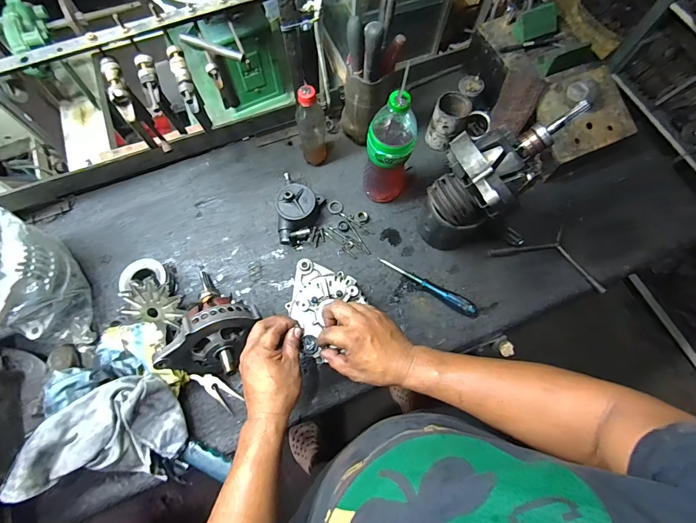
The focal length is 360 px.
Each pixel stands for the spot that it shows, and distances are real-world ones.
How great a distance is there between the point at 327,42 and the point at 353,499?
0.914 meters

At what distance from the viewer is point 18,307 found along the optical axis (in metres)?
0.540

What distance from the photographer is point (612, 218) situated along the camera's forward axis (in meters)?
0.819

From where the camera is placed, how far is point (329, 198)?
2.467 ft

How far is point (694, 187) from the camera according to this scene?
1.318 metres

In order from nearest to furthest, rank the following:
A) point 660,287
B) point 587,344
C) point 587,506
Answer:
point 587,506, point 660,287, point 587,344

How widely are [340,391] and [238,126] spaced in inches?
22.68

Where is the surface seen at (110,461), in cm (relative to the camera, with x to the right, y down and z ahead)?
(-35.5, 29.7, 54.7)

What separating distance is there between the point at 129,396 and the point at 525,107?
2.769 feet

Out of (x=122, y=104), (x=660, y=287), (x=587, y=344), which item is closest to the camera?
(x=122, y=104)

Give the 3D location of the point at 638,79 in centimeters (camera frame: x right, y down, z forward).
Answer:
(111.4, -70.1, 138.2)

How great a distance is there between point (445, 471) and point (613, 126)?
2.417 feet

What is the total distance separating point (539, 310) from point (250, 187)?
62.1 centimetres

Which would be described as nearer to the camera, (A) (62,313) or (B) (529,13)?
(A) (62,313)

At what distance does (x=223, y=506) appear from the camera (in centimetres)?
41.1

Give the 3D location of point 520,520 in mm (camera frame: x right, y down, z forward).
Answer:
(115, 171, 252)

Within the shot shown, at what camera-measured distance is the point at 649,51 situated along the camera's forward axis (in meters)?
1.306

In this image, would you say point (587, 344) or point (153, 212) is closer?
point (153, 212)

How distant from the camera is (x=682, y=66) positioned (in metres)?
1.348

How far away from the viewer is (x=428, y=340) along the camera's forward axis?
0.672 meters

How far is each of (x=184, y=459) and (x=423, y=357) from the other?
418 mm

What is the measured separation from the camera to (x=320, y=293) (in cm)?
58.6

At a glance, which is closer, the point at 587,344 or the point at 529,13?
the point at 529,13
